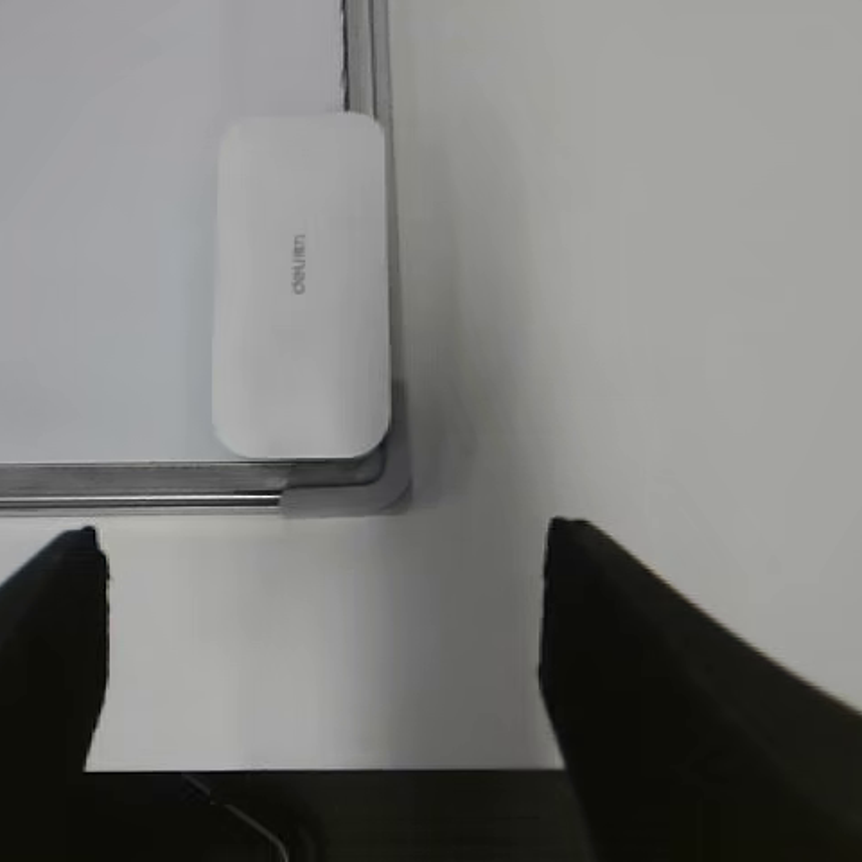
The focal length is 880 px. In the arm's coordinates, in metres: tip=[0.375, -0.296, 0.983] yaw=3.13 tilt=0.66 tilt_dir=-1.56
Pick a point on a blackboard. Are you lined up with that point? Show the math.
Blackboard: at (20, 234)
Going straight down, the gripper lands at: (321, 597)
Error right in the picture ~ -0.117 m
Error up in the picture ~ 0.141 m
Picture right, in the arm's axes = (cos(yaw), sin(yaw)) = (cos(3.13), sin(3.13)) = (-1.000, 0.012)
Picture up, in the arm's axes = (-sin(yaw), cos(yaw)) = (-0.012, -1.000)
Move = error right * picture right + error up * picture up = -0.117 * (-1.000, 0.012) + 0.141 * (-0.012, -1.000) = (0.115, -0.142) m
Target = tip + move = (0.375, -0.296) + (0.115, -0.142) = (0.490, -0.438) m
Distance to move = sqrt(0.115**2 + (-0.142)**2) = 0.183 m
Lined up (within 0.02 m)? 0.183 >= 0.02, so no
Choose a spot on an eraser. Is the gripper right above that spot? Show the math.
Eraser: at (302, 284)
Going straight down, the gripper lands at: (321, 597)
Error right in the picture ~ -0.005 m
Error up in the picture ~ 0.106 m
Picture right, in the arm's axes = (cos(yaw), sin(yaw)) = (cos(3.13), sin(3.13)) = (-1.000, 0.012)
Picture up, in the arm's axes = (-sin(yaw), cos(yaw)) = (-0.012, -1.000)
Move = error right * picture right + error up * picture up = -0.005 * (-1.000, 0.012) + 0.106 * (-0.012, -1.000) = (0.004, -0.106) m
Target = tip + move = (0.375, -0.296) + (0.004, -0.106) = (0.379, -0.402) m
Distance to move = sqrt(0.004**2 + (-0.106)**2) = 0.106 m
Lined up (within 0.02 m)? 0.106 >= 0.02, so no
